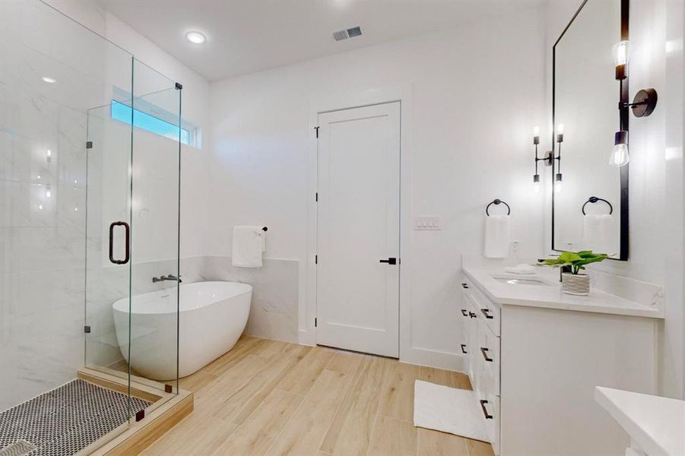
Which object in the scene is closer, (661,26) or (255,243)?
(661,26)

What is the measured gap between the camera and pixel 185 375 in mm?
2176

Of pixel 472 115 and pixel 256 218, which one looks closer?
pixel 472 115

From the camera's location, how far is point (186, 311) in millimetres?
2072

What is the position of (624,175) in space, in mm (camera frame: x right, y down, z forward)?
(1347, -249, 1344)

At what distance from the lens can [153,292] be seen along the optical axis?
2285mm

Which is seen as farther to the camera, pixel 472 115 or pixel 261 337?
pixel 261 337

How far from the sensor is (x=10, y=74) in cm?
168

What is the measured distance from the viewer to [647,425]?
1.71ft

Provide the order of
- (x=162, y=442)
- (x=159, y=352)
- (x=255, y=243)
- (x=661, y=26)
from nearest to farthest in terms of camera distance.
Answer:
(x=661, y=26) → (x=162, y=442) → (x=159, y=352) → (x=255, y=243)

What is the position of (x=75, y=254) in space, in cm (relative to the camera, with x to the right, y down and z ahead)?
(-192, 19, 202)

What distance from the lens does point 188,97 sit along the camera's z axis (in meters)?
2.98

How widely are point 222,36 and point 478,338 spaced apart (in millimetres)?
3112

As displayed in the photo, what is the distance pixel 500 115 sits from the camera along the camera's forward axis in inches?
88.4

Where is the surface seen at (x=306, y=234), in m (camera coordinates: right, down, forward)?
(-0.36, 0.06, 2.80)

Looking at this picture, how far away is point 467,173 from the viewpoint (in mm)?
2316

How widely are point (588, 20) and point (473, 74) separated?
770 mm

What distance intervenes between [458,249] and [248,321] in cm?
223

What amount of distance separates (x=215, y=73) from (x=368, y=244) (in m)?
2.50

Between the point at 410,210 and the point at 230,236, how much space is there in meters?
1.98

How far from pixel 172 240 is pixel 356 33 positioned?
2.36 m

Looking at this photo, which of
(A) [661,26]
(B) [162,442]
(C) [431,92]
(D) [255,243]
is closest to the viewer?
(A) [661,26]

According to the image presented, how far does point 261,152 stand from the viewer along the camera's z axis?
9.80 feet
